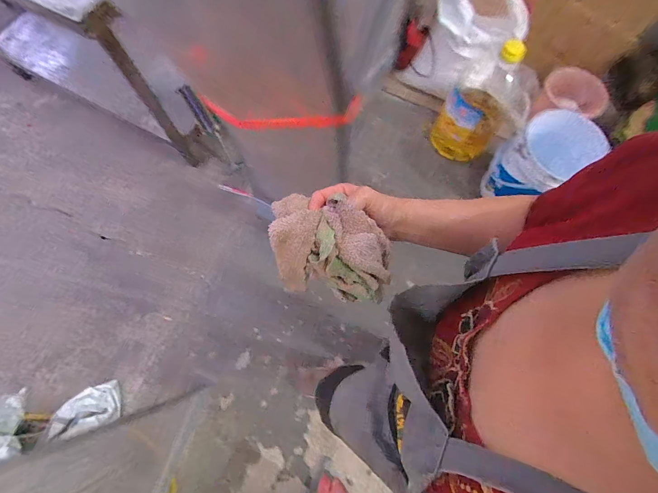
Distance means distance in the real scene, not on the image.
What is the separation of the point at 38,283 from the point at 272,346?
1.022 m

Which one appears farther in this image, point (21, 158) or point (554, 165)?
point (21, 158)

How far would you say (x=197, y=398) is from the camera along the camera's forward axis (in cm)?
117.2

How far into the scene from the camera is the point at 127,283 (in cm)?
131.9

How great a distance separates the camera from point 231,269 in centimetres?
134.6

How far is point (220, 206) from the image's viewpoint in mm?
1433

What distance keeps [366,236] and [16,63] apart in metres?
1.890

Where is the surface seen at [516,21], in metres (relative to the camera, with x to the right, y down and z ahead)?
(0.719, -0.863, 1.235)

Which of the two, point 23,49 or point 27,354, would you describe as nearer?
point 27,354

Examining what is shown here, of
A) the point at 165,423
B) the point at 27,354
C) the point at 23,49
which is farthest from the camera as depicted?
the point at 23,49

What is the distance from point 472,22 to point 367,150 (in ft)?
1.979

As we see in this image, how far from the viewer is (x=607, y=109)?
1.372 meters

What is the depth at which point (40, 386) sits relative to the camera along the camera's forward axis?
122.7 centimetres

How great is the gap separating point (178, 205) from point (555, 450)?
150.1cm

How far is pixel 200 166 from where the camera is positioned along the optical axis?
1.436 m

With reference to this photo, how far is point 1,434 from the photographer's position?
906 millimetres

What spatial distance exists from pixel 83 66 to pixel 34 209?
66.5cm

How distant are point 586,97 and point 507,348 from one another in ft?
6.114

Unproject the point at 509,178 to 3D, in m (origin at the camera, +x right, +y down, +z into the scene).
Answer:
(0.694, -0.262, 1.234)

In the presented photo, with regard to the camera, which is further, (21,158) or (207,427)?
(21,158)

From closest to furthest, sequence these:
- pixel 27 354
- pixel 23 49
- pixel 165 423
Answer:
1. pixel 165 423
2. pixel 27 354
3. pixel 23 49

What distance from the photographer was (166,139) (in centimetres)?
135.6

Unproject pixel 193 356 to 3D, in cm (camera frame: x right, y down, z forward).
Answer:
(-51.6, 41.7, 122.0)
